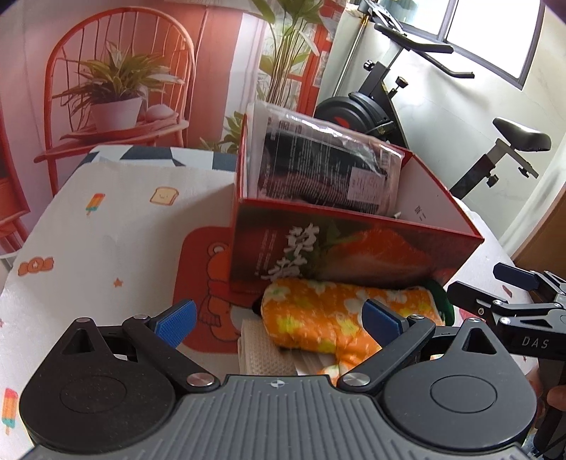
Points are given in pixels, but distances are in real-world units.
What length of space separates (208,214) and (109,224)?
5.87 inches

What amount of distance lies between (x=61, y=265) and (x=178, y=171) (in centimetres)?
26.2

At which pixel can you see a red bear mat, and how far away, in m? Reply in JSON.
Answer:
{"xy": [205, 268], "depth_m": 0.308}

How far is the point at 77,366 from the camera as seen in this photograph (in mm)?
53

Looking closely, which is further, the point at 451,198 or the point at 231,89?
the point at 231,89

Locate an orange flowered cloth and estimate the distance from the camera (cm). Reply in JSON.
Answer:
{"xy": [339, 311], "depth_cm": 23.5}

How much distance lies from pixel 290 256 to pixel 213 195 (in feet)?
0.704

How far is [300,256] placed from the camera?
0.253m

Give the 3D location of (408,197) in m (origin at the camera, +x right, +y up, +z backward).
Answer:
(0.222, 0.072, -0.410)

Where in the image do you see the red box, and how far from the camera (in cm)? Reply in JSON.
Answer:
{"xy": [346, 247], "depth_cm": 24.9}

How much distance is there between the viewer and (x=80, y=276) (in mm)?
250

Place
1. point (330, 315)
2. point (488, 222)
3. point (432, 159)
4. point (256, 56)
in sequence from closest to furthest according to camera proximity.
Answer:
point (330, 315), point (256, 56), point (488, 222), point (432, 159)

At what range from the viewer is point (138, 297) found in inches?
10.12

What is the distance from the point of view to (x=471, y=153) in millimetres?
929

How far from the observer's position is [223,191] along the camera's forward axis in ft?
1.382

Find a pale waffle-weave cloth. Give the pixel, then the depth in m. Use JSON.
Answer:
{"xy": [263, 348], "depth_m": 0.217}

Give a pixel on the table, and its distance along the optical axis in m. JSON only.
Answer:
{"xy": [106, 240], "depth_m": 0.297}

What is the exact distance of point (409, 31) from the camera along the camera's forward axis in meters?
0.970

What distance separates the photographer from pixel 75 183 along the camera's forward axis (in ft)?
1.167

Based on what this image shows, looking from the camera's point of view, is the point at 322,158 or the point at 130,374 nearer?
the point at 130,374

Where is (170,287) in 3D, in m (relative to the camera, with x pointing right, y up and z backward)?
(-0.123, -0.054, -0.278)

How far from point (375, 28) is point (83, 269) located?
1060 millimetres
